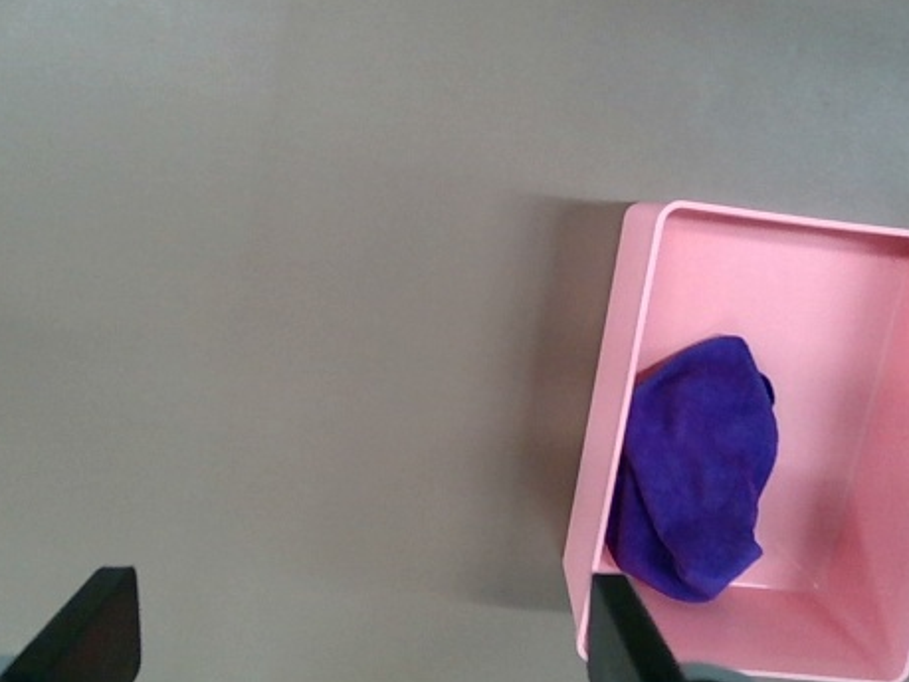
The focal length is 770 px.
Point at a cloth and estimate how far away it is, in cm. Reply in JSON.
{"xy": [702, 435], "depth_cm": 57.9}
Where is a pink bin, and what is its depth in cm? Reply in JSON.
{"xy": [878, 328], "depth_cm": 58.4}
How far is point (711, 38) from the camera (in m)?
0.53
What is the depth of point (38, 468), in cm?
59.4
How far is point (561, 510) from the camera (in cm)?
61.4
